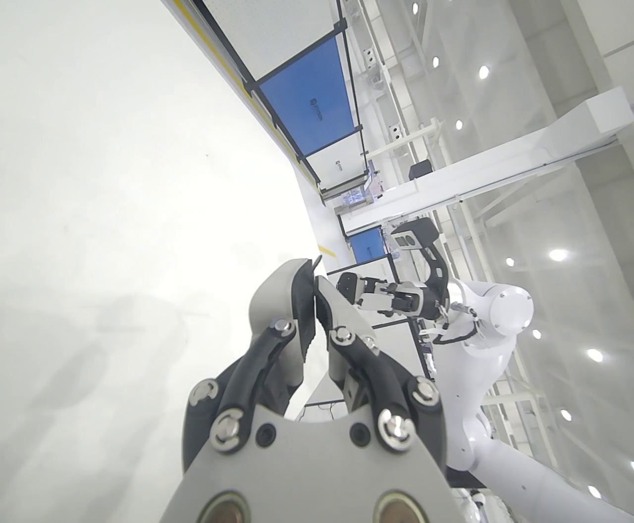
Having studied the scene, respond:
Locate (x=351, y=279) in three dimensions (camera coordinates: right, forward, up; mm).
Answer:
(62, 342, -4)

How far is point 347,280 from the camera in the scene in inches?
13.53

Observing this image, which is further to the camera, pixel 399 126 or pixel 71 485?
pixel 399 126

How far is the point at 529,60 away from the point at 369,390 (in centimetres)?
430.5

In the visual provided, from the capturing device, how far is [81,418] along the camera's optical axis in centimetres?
11.2

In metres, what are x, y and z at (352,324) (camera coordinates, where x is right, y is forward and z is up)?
(0.017, 0.093, -0.019)

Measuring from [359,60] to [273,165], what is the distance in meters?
5.16

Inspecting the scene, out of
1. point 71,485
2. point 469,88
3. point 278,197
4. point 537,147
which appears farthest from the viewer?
point 469,88

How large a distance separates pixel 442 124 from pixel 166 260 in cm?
542.5

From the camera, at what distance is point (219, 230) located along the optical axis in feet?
0.91

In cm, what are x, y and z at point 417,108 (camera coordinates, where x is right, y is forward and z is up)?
(208.4, 434.3, 331.0)

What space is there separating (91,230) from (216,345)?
131 mm

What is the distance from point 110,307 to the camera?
0.14m

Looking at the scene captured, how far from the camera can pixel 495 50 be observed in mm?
2783

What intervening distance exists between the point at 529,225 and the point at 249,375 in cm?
457.1

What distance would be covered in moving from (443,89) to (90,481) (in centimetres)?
566.8

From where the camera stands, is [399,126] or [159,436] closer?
[159,436]

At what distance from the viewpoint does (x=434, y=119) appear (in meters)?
4.16

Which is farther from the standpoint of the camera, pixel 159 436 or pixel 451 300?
pixel 451 300

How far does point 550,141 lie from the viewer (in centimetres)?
238.0

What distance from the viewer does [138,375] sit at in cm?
14.6

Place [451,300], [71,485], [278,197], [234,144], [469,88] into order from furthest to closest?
[469,88] > [278,197] > [234,144] > [451,300] > [71,485]

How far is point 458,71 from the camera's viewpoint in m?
3.47
